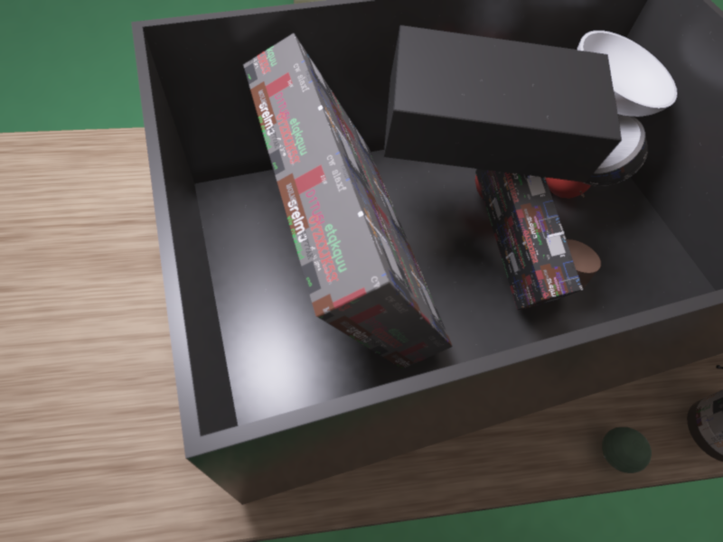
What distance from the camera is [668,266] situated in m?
0.624

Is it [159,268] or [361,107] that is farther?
[361,107]

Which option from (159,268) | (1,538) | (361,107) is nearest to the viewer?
(1,538)

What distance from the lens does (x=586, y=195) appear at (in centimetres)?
67.6

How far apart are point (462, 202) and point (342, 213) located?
0.311 m

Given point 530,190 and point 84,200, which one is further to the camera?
point 84,200

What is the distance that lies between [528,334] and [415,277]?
0.544 feet

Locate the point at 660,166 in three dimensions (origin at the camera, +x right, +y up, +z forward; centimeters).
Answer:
(38.8, 13.6, 64.7)

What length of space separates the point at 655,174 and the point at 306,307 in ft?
1.607

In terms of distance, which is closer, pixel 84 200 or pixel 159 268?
pixel 159 268

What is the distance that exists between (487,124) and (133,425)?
0.436m

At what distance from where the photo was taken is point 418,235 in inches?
24.54

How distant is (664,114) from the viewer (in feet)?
2.044

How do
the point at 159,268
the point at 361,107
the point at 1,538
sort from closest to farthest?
the point at 1,538 < the point at 159,268 < the point at 361,107

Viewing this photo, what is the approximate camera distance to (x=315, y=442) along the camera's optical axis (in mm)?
330

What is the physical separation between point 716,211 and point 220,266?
58.6 cm

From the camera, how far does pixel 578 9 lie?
1.938ft

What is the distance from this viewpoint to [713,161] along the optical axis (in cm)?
57.4

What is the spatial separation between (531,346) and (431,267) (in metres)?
0.289

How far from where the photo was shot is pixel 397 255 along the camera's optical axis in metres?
0.447

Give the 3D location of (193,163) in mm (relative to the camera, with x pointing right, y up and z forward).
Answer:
(-206, 133, 613)

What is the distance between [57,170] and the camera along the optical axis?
64.3 cm

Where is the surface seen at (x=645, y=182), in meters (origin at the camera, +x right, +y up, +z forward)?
(0.386, 0.120, 0.676)
